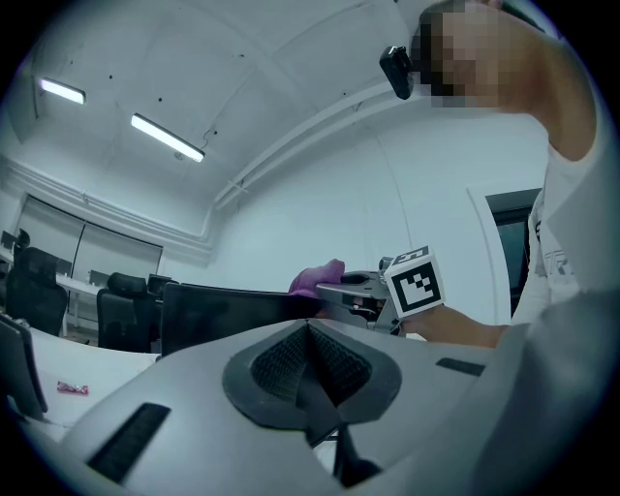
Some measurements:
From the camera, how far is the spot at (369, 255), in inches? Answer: around 42.0 inches
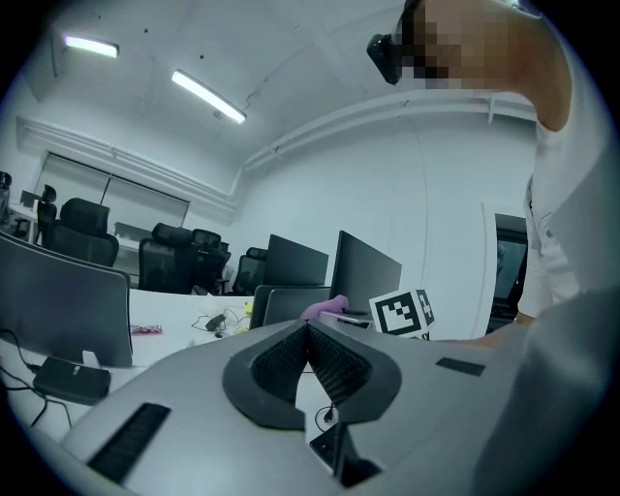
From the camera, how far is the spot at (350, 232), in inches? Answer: around 59.6 inches
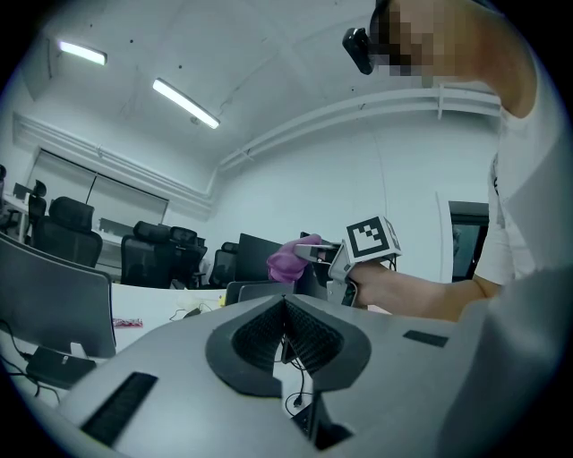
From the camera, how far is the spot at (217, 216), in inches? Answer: around 123.0 inches
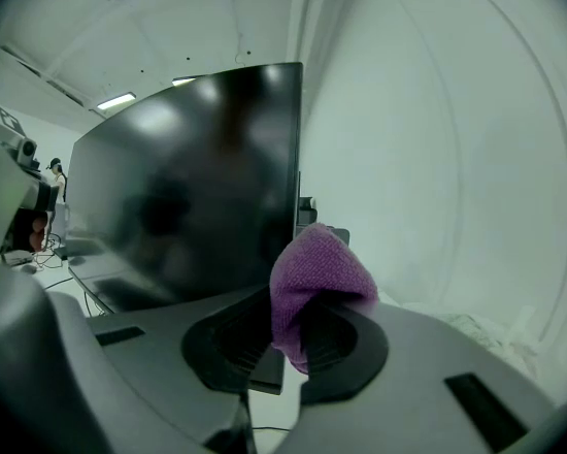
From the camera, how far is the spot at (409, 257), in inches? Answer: around 19.1 inches
